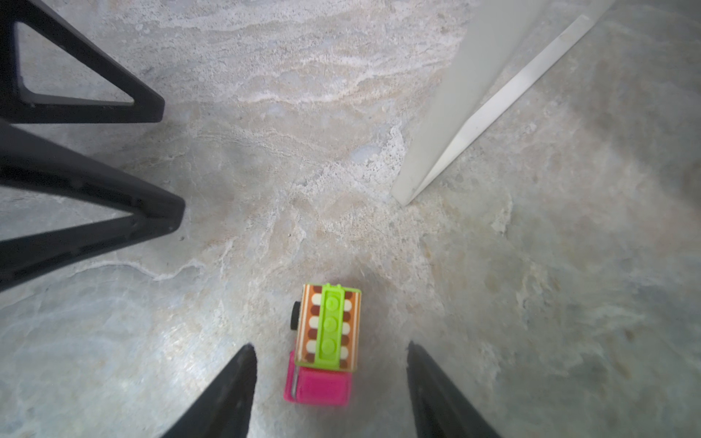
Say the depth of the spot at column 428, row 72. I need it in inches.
About 6.8 in
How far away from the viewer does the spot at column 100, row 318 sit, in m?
About 0.130 m
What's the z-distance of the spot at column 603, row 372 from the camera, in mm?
About 123 mm
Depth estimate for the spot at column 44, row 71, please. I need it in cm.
About 17.4 cm
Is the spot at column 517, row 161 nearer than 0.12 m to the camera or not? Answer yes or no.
No
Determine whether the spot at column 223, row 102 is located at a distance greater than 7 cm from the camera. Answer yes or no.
Yes
